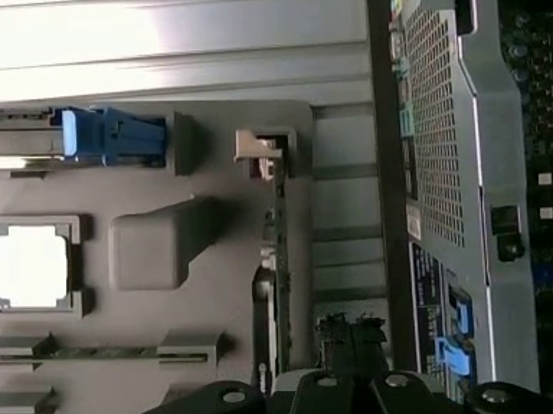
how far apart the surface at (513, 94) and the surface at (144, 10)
25.6 centimeters
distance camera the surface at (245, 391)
10.5 centimeters
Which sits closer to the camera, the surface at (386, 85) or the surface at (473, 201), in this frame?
The surface at (473, 201)
